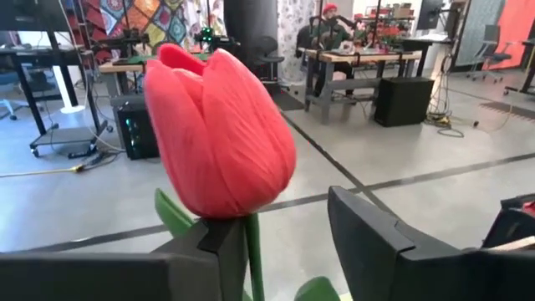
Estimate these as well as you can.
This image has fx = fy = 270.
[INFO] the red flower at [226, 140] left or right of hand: Left
